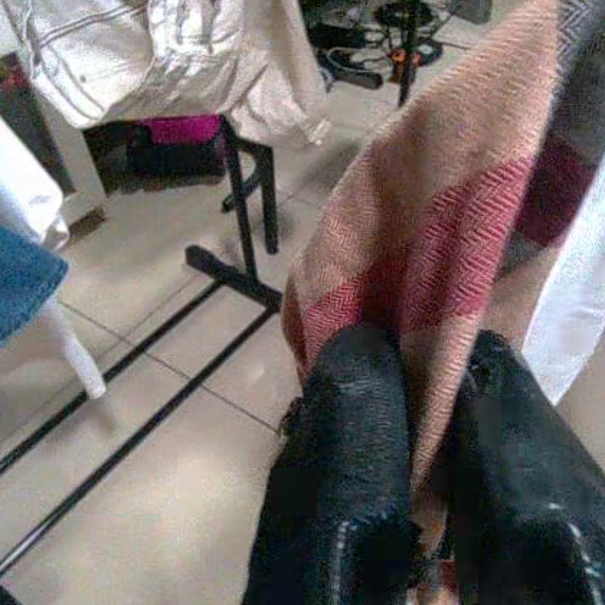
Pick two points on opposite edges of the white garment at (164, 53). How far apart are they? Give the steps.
Real span: about 35.6 cm
Endpoints: (22, 53), (311, 53)
Apparent span = 311 - 22 = 289 px
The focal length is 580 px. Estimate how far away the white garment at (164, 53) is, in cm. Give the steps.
Depth = focal length * real span / apparent span = 580 * 35.6 / 289 = 71.4 cm
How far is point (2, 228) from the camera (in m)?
0.50
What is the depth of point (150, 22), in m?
0.64
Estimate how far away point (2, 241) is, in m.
0.50
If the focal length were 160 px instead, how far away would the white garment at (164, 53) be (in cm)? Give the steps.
Depth = focal length * real span / apparent span = 160 * 35.6 / 289 = 19.7 cm
